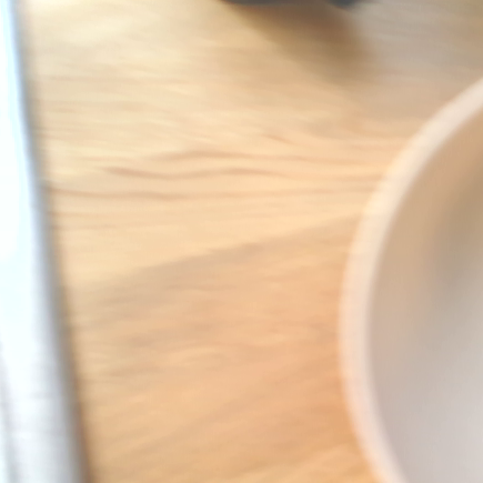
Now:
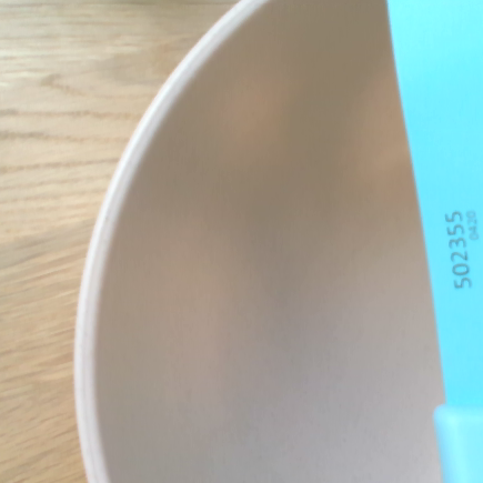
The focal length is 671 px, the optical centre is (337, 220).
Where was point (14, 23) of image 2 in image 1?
[249, 92]
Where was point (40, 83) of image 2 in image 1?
[265, 136]
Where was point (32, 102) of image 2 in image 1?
[259, 149]
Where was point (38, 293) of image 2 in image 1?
[258, 285]
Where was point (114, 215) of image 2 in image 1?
[387, 229]
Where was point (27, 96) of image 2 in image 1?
[256, 144]
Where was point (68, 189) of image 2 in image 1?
[281, 211]
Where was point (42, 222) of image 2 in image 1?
[263, 234]
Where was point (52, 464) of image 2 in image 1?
[263, 410]
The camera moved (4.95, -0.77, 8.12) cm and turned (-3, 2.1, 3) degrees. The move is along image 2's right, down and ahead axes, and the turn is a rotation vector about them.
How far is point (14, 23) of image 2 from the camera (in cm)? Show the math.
Same point in image 1: (249, 92)
Lens distortion: small
Without the rotation = (249, 92) rotated by (3, -2.1, -3) degrees = (215, 60)
Parallax in x = 215 - 14 = 201 px
Pixels from centre = 215 - 337 = -122 px
Depth = (focal length × move right - pixels from centre × move ahead) / parallax = (671 × 4.95 - (-122) × 8.12) / 201 = (3321.45 - (-990.64)) / 201 = 4312.09 / 201 = 21.5 cm
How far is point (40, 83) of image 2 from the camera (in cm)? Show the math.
Same point in image 1: (265, 136)
Lens distortion: small
Without the rotation = (265, 136) rotated by (3, -2.1, -3) degrees = (234, 104)
Parallax in x = 234 - 40 = 194 px
Pixels from centre = 234 - 337 = -103 px
Depth = (focal length × move right - pixels from centre × move ahead) / parallax = (671 × 4.95 - (-103) × 8.12) / 194 = (3321.45 - (-836.36)) / 194 = 4157.81 / 194 = 21.4 cm
